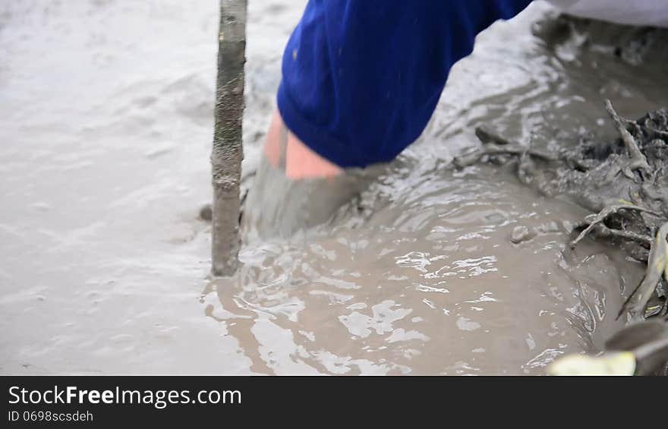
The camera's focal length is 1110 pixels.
Please compute the straight-line distance between the surface at [446, 367] and the yellow object near [594, 364].
~33 cm
Please compute the straight-line distance between the surface at [485, 353] and the surface at [235, 33].
~49 cm
Quick one: depth of the yellow object near [594, 364]?
~101 cm
does the camera sit more than 60 cm from the surface at [414, 368]
Answer yes or no.
yes
Can you tell how far the surface at [485, 353] is from the camera?
~133 cm
What's the camera depth reading for the surface at [235, 33]?
~134 cm
Along the viewing direction, how far away is the surface at [446, 367]?
~132 cm
